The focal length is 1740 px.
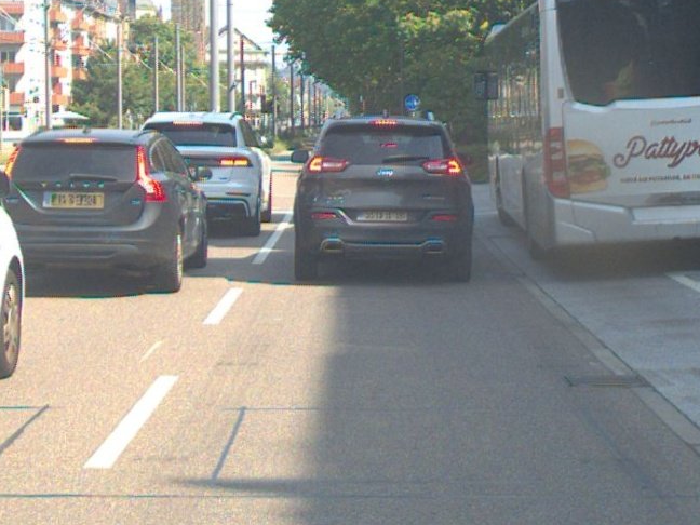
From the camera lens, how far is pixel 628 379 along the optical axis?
10978 millimetres

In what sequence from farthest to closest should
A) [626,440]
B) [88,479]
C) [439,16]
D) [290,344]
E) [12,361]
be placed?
[439,16] > [290,344] > [12,361] > [626,440] > [88,479]

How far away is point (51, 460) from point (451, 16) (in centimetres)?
6476

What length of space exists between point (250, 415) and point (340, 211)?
25.9ft

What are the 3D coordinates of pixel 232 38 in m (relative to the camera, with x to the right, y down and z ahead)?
(-4.41, -8.07, 65.57)

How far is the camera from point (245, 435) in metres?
8.98

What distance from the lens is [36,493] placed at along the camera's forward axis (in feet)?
24.7

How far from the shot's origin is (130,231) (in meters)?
15.8

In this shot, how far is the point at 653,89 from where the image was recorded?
17317mm

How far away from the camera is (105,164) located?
15.8 m

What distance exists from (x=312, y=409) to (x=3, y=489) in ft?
8.02

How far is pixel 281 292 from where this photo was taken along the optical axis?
54.8 feet

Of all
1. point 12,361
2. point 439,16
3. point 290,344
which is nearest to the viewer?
point 12,361

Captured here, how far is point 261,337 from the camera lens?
42.8 feet

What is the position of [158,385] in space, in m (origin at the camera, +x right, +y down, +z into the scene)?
(-1.16, 0.70, 10.63)

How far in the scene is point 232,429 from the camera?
914 centimetres

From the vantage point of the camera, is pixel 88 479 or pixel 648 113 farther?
pixel 648 113

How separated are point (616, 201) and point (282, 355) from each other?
20.6 ft

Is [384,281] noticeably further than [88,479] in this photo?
Yes

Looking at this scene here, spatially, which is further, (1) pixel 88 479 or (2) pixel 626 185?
(2) pixel 626 185

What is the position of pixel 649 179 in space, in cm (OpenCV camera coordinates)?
(301, -79, 1741)

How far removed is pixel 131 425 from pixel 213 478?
4.95ft

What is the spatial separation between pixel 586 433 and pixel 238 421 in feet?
6.07
